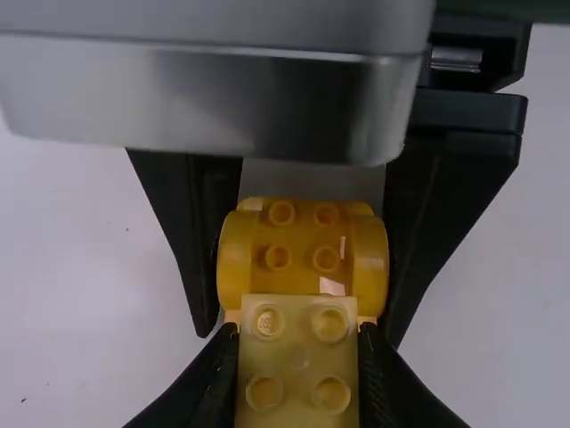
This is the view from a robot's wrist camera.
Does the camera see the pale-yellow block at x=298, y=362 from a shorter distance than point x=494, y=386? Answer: Yes.
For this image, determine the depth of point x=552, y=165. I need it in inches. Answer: 6.1 inches.
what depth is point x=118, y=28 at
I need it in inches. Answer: 1.7 inches.
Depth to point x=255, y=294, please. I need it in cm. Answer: 9.4 centimeters.
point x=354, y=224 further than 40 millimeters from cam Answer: Yes.
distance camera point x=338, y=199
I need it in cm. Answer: 15.6 centimeters.
